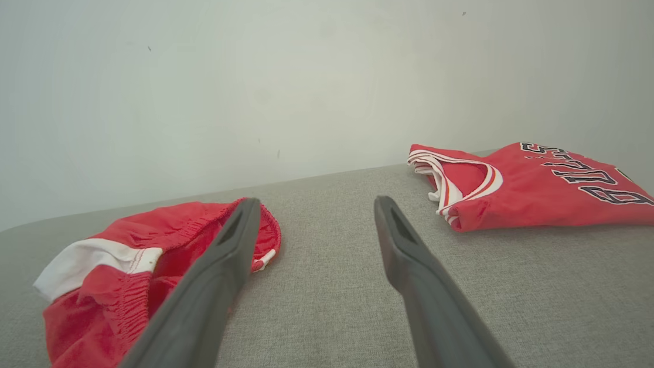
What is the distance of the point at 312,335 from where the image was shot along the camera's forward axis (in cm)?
20.7

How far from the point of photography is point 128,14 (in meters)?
0.531

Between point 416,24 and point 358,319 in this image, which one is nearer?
point 358,319

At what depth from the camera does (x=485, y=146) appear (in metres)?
0.616

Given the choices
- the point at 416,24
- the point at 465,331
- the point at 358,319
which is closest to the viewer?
the point at 465,331

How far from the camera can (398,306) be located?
0.713ft

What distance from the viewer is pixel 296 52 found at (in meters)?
0.553

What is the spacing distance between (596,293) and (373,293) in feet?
0.544

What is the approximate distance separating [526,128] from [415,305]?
2.225 feet

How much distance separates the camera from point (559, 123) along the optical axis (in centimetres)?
59.4

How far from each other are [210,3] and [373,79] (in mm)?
326

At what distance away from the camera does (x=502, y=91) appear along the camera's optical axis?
57.2 cm

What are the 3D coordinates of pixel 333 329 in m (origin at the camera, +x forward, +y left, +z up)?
(0.209, -0.005, -0.109)

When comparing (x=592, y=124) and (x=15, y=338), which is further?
(x=592, y=124)

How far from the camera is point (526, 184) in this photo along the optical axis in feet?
0.936

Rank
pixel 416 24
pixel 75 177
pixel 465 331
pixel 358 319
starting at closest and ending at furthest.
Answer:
pixel 465 331, pixel 358 319, pixel 416 24, pixel 75 177

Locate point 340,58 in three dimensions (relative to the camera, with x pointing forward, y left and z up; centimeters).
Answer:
(55.6, -2.7, 23.8)

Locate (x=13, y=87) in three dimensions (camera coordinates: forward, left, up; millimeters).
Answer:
(579, 659, 204)

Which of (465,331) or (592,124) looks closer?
(465,331)

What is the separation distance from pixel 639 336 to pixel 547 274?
0.213 feet

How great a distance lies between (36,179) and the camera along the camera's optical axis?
65.9 centimetres

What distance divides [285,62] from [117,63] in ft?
1.095

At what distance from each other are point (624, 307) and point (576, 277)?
34mm
